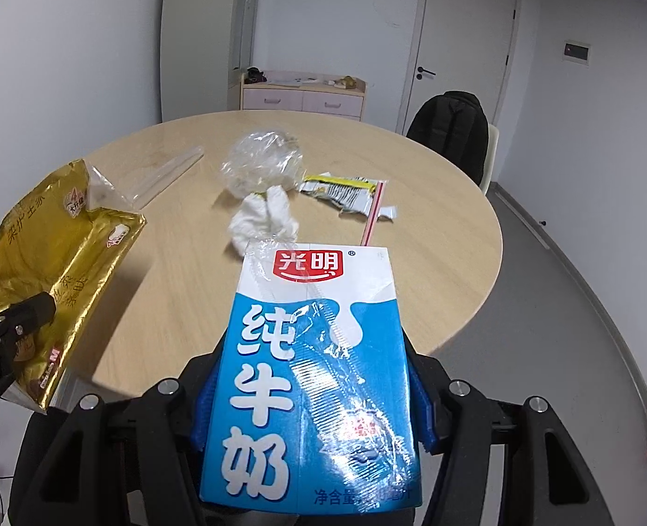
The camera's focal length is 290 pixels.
Measure point [174, 420] to the blue milk carton at [310, 376], straight line.
[a] 2 cm
[b] 8 cm
[c] 4 cm
[d] 16 cm
Answer: [c]
camera to point [335, 29] distance pls
[a] 163 cm
[b] 75 cm
Answer: [a]
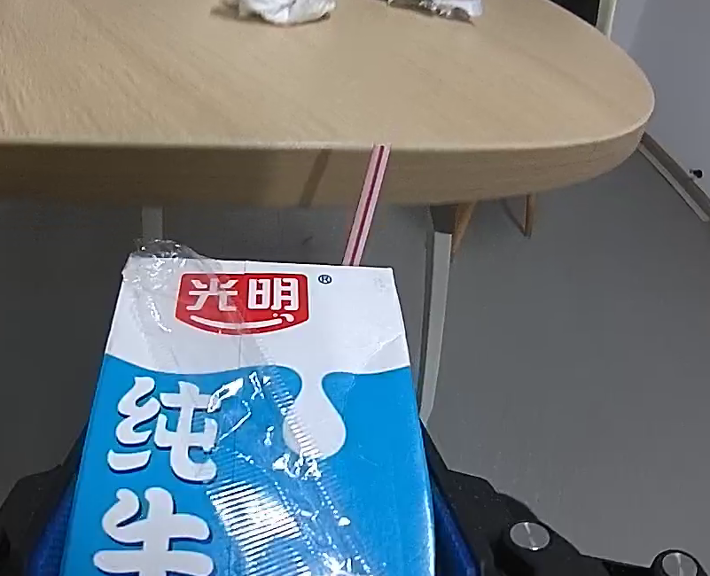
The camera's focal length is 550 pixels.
Measure the round wooden table at [156, 68] to point [696, 242], straight line.
[a] 159 cm
[b] 223 cm
Answer: [b]
camera to the round wooden table at [156, 68] distance pls
[a] 38 cm
[b] 19 cm
Answer: [b]
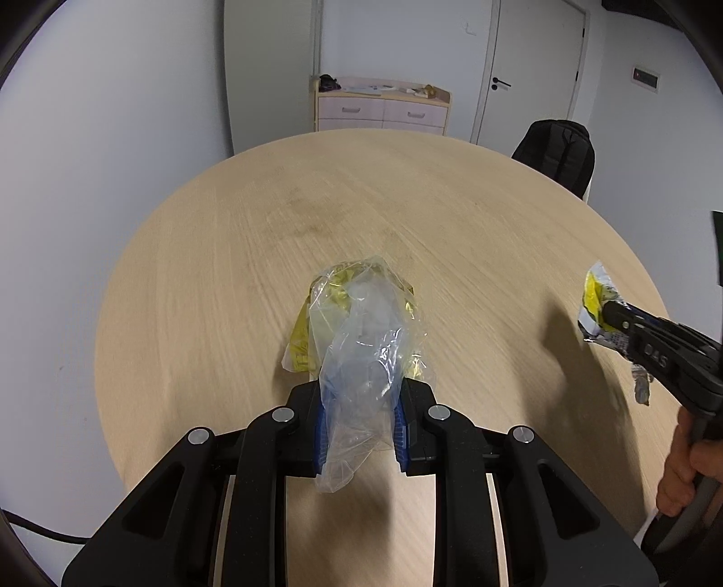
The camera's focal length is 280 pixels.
Measure the round wooden table at [270, 216] to point [235, 331], straight line.
[a] 16 cm
[b] 32 cm
Answer: [a]
camera to the round wooden table at [270, 216] distance pls
[a] 30 cm
[b] 17 cm
[c] 53 cm
[d] 92 cm
Answer: [a]
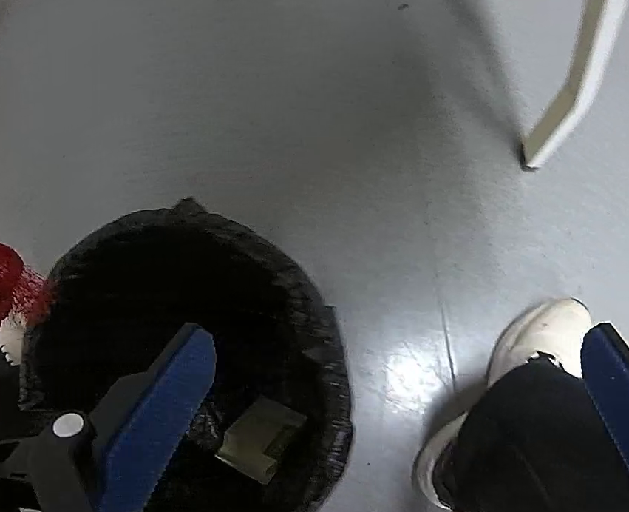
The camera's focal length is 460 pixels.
Measure the small cardboard box at [262, 437] to the grey floor at [392, 56], straight line.
[a] 30 cm
[b] 55 cm
Answer: [b]
camera to the small cardboard box at [262, 437] distance pls
[a] 10 cm
[b] 45 cm
[c] 96 cm
[d] 21 cm
Answer: [b]
